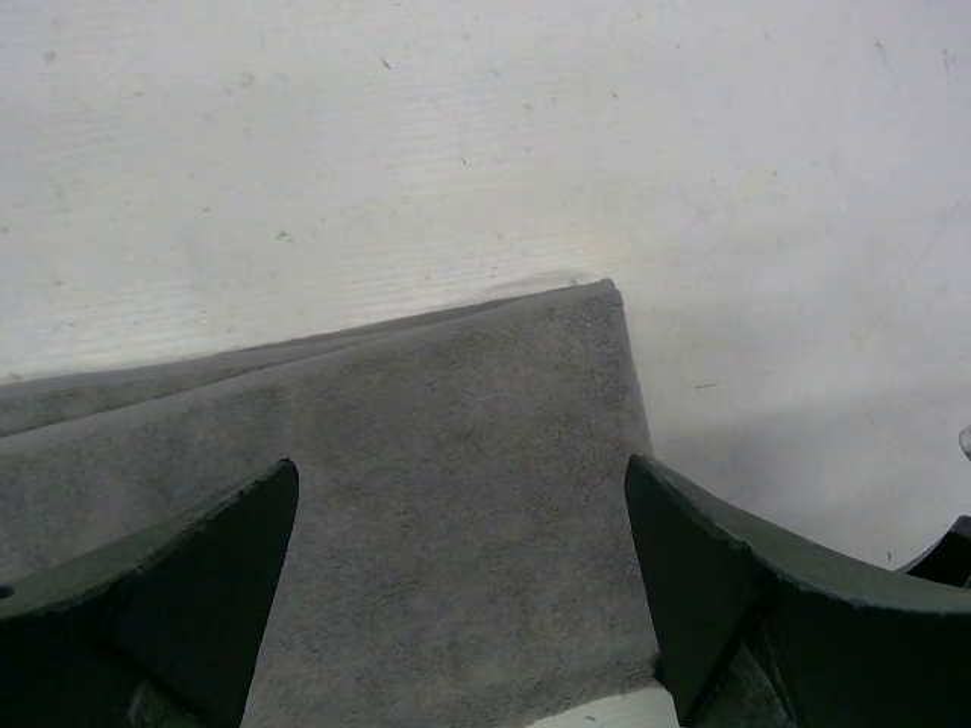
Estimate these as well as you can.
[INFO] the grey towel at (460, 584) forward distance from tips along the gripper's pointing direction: 0.023 meters.
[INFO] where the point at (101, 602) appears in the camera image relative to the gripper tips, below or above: Below.
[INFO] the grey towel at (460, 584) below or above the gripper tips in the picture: Below.
